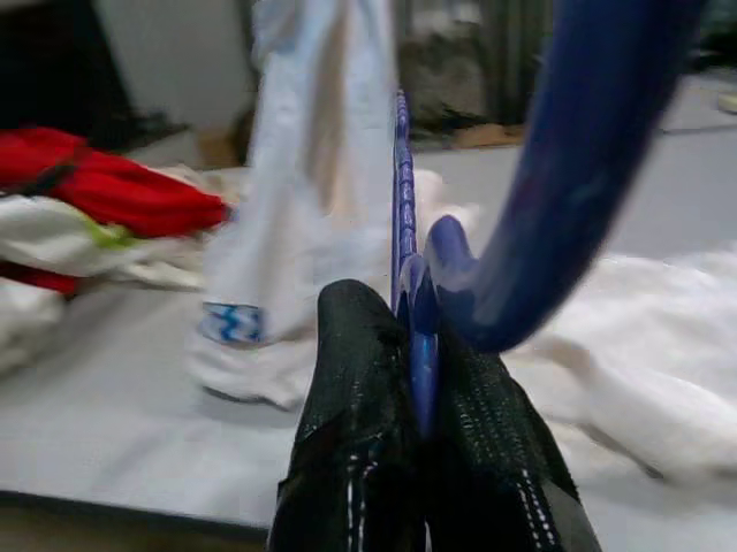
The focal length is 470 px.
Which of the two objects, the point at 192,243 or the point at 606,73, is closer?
the point at 606,73

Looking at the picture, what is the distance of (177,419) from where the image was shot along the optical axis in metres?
0.299

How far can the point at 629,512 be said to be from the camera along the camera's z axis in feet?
0.671

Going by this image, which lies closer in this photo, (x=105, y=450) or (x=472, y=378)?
(x=472, y=378)

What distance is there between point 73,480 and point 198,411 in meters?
0.075

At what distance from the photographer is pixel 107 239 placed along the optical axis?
0.486 meters

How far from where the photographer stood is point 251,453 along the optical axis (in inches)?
10.50

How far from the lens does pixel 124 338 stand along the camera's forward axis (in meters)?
0.392

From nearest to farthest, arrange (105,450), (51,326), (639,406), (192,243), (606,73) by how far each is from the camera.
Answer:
1. (606,73)
2. (639,406)
3. (105,450)
4. (51,326)
5. (192,243)

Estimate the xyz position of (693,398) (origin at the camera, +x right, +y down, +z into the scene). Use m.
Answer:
(0.160, 0.062, 0.226)

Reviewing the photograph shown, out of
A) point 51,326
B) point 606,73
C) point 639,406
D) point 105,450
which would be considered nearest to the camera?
point 606,73

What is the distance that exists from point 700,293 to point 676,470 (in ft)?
0.488

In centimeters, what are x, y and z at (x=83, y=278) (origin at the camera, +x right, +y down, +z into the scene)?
(-29.9, 0.7, 48.9)

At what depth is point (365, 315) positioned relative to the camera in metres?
0.075

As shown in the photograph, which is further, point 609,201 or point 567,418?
point 567,418

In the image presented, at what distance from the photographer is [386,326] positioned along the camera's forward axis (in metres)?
0.073

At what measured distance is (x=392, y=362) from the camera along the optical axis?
0.065m

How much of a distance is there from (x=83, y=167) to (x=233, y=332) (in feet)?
1.204

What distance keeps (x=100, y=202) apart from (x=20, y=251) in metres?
0.106

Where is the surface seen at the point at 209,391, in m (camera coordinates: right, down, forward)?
(-0.108, 0.082, 0.317)

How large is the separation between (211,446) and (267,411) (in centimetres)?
3.8

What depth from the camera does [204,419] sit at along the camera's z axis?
295 millimetres
